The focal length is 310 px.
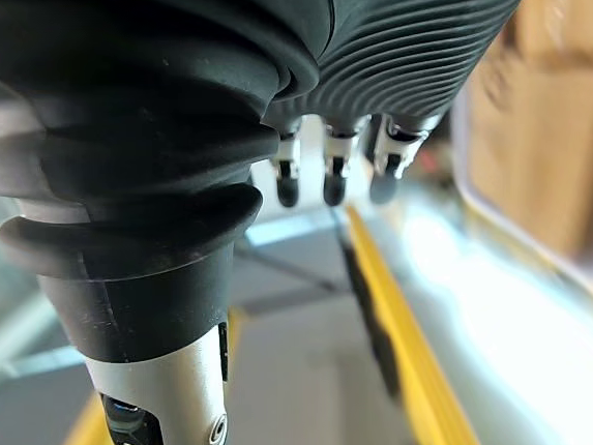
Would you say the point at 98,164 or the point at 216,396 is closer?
the point at 98,164

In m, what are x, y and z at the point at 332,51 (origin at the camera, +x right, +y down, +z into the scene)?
(0.008, -0.037, 0.070)

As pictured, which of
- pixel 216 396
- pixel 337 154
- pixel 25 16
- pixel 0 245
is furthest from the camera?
pixel 337 154

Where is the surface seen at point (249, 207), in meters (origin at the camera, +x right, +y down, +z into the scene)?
(-0.011, -0.003, 0.073)

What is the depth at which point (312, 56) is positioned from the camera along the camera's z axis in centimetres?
6.5

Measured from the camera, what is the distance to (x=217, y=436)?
0.093m

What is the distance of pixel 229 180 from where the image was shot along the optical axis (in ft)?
0.227

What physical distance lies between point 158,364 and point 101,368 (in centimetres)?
1.3

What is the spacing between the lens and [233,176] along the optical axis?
0.228ft

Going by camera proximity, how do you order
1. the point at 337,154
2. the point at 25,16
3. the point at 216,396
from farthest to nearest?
the point at 337,154 > the point at 216,396 > the point at 25,16

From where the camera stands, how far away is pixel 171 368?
0.075 meters

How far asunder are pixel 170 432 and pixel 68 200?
0.065 metres

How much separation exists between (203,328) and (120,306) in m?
0.020

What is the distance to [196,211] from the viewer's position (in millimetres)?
64

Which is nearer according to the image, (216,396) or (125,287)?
(125,287)

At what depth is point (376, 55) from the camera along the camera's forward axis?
0.241 ft

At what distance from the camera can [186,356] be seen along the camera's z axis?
76 mm

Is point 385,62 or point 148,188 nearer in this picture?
point 148,188

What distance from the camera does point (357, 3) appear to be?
2.28 inches

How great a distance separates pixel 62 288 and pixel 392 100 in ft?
0.315

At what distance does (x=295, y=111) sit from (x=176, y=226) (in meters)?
0.057

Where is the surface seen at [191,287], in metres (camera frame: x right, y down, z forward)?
(-0.024, 0.015, 0.070)
